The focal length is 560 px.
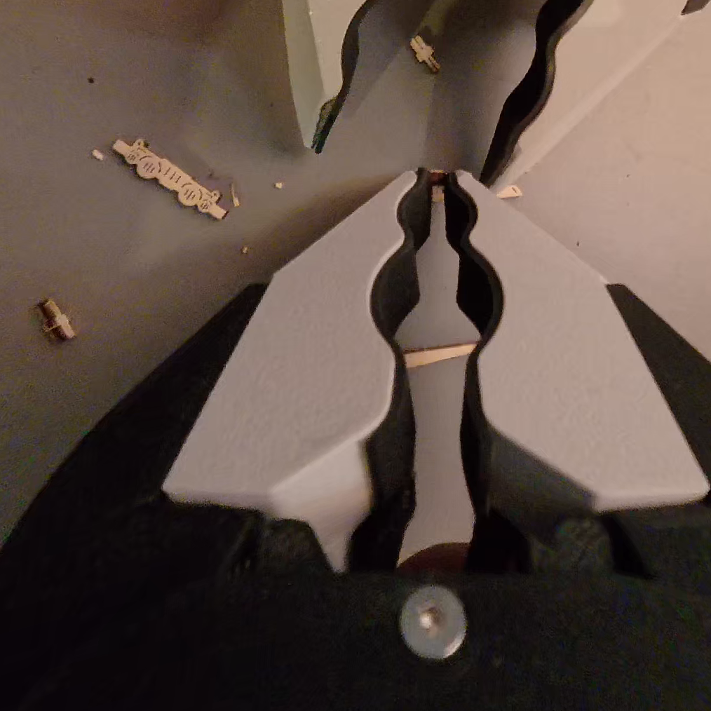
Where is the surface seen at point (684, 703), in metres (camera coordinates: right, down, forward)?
(0.027, 0.027, 0.049)

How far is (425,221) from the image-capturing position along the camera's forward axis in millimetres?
123

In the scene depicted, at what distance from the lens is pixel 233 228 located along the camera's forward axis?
0.513ft

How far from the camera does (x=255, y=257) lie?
15.8cm

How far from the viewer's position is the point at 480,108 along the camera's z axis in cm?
14.7

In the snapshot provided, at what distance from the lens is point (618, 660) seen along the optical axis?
51 mm

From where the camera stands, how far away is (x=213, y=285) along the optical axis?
160 millimetres

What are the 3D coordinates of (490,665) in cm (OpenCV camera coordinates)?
(1.2, 2.4, 5.3)

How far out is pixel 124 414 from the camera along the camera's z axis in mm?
81

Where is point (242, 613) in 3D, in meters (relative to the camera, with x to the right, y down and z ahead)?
(-0.009, 0.021, 0.058)

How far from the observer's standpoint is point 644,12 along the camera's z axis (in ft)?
0.30

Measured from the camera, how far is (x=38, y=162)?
6.01 inches
